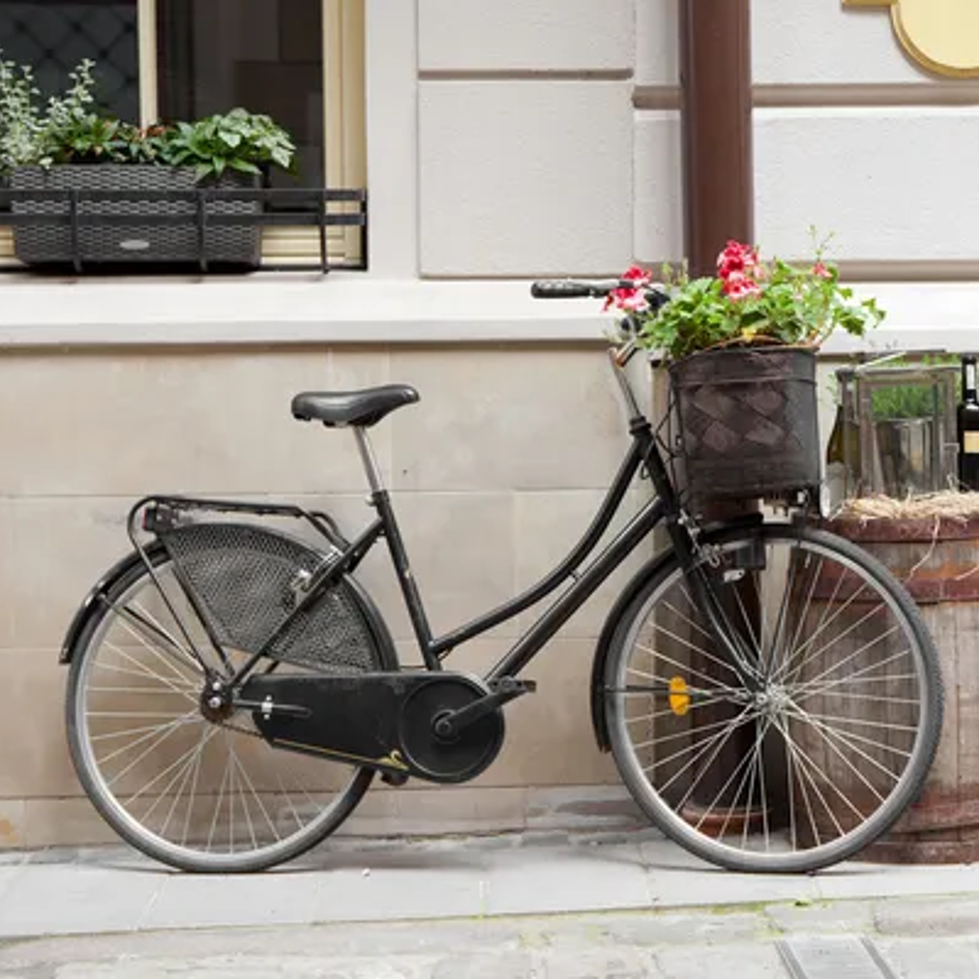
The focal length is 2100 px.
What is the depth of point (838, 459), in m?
5.199
